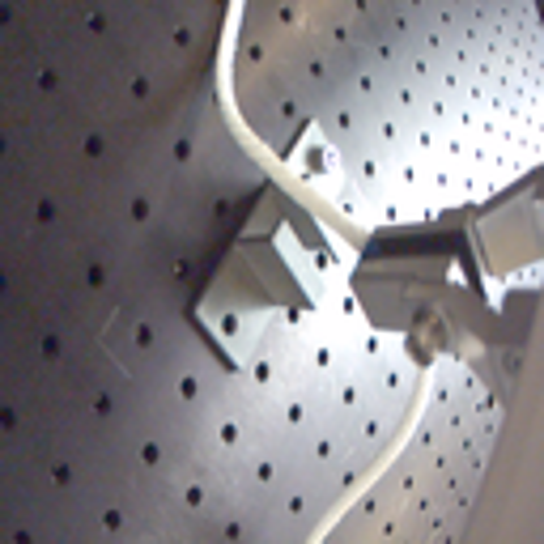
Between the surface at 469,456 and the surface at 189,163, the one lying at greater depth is the surface at 469,456.
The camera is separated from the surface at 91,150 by 16.4 centimetres.
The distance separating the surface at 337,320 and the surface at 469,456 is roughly 16.7 centimetres.
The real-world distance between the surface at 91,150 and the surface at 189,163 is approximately 4.0 centimetres.
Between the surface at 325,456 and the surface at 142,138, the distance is 14.2 centimetres.
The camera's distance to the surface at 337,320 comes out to 21.8 centimetres.
